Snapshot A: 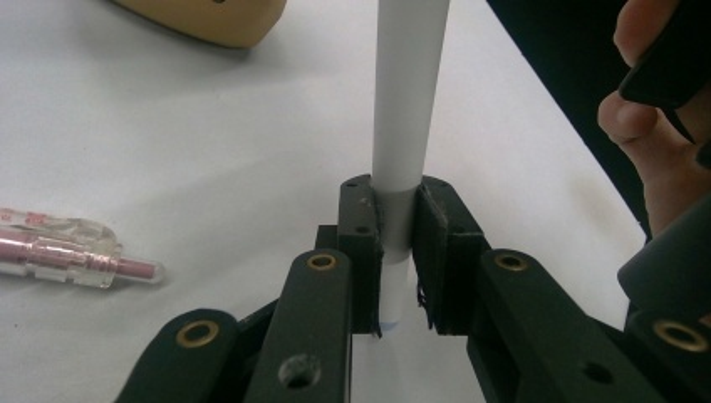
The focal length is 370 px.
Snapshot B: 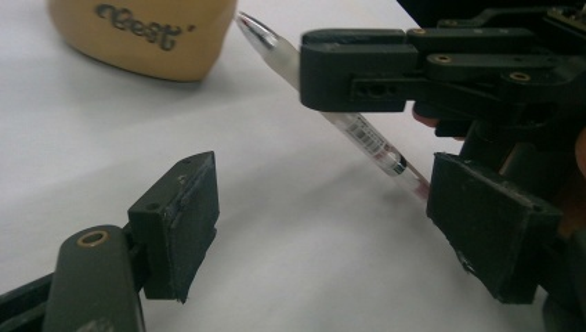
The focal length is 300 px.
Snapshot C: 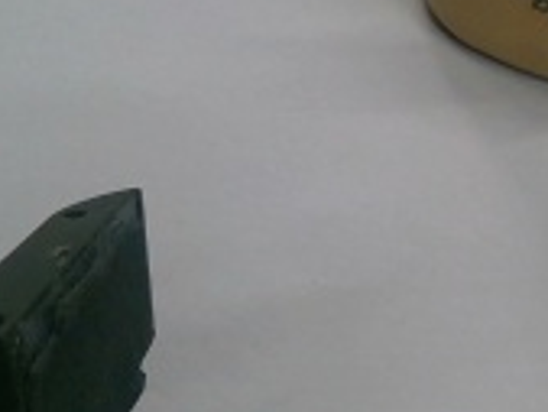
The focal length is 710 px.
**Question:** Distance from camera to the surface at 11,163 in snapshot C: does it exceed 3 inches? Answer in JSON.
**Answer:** {"estimate": true}

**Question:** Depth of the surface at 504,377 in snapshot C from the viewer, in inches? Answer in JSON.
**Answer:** {"estimate_in": 6.8}

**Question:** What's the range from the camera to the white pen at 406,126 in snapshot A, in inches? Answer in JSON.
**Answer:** {"estimate_in": 3.4}

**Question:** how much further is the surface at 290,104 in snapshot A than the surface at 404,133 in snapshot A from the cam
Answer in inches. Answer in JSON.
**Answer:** {"estimate_in": 3.2}

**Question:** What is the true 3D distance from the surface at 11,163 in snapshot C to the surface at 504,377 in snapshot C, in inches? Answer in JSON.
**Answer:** {"estimate_in": 5.1}

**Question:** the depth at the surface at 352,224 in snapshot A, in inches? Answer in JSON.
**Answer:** {"estimate_in": 3.2}

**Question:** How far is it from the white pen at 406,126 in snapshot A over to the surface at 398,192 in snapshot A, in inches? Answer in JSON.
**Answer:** {"estimate_in": 0.7}

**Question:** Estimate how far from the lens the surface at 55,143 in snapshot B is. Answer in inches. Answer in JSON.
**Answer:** {"estimate_in": 4.8}

